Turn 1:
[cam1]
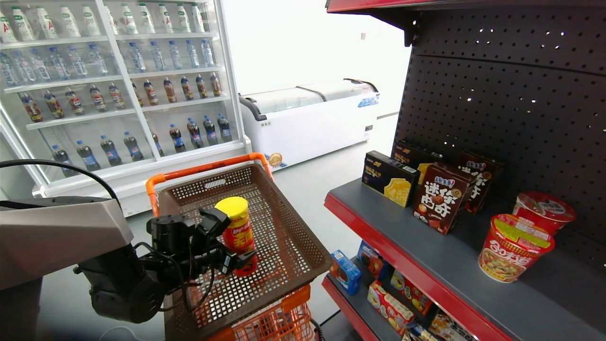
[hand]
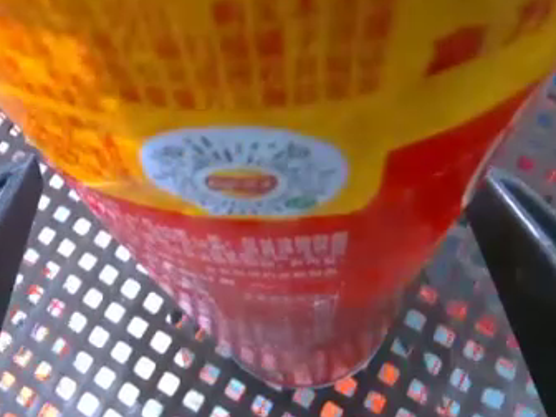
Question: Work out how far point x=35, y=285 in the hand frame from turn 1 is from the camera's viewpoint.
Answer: About 0.210m

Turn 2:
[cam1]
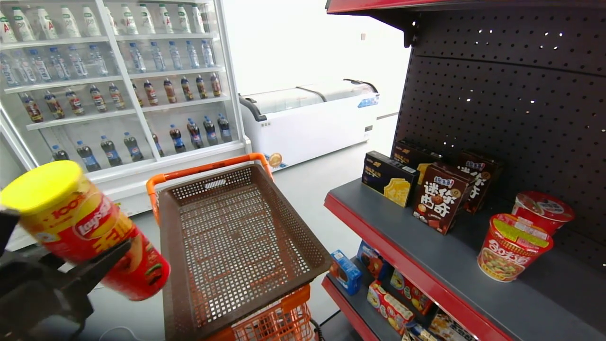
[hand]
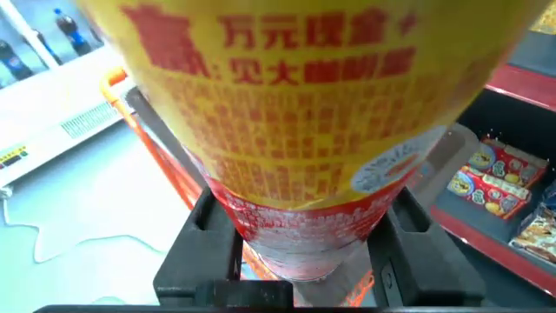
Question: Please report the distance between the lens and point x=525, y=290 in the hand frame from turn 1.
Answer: About 0.106m

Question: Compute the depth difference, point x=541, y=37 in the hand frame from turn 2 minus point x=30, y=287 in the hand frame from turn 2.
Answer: About -0.905m

